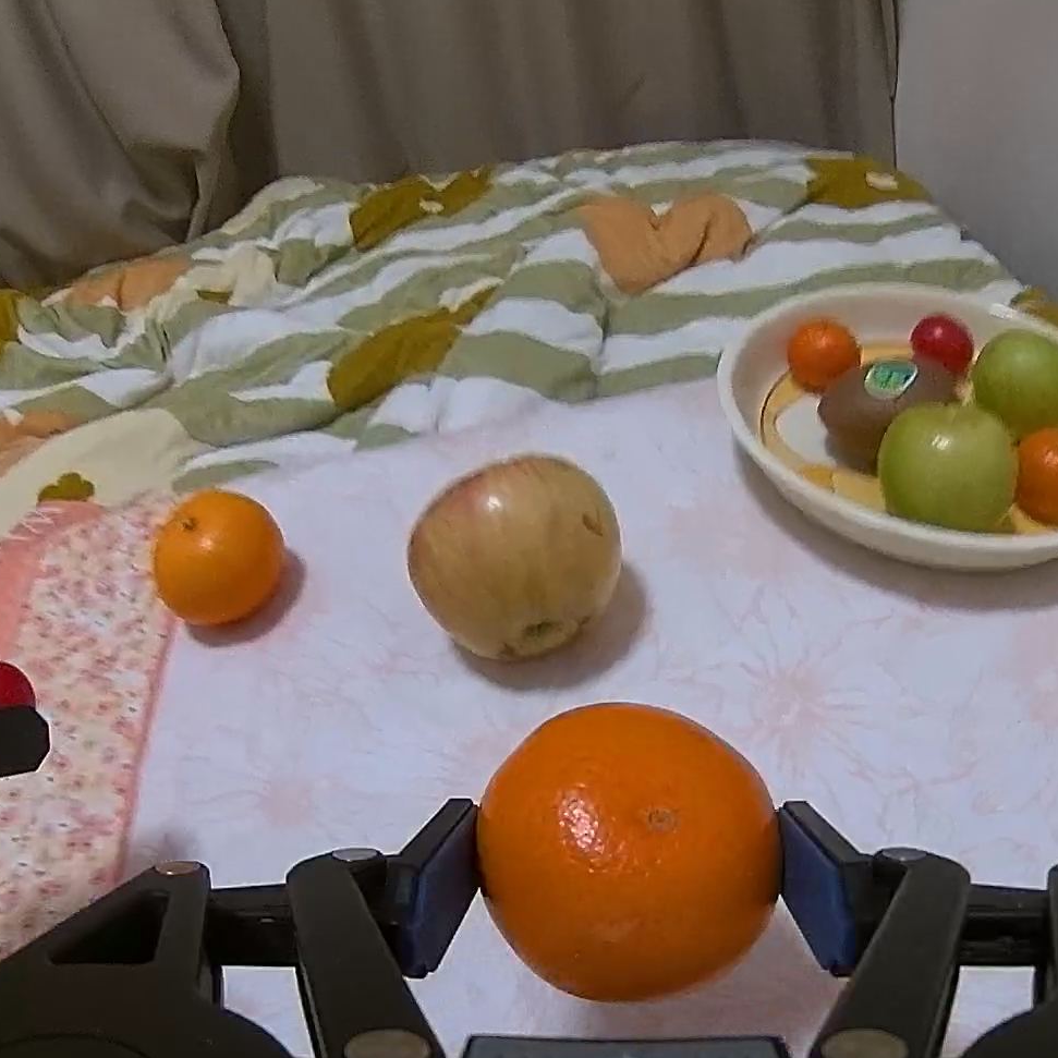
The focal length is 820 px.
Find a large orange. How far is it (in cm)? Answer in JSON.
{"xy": [625, 830], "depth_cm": 11.5}
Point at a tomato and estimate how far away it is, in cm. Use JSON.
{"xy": [819, 349], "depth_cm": 36.3}
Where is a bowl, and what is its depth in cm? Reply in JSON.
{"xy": [753, 378], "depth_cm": 36.6}
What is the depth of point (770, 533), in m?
0.326
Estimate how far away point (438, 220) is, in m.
1.024
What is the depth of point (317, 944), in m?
0.075
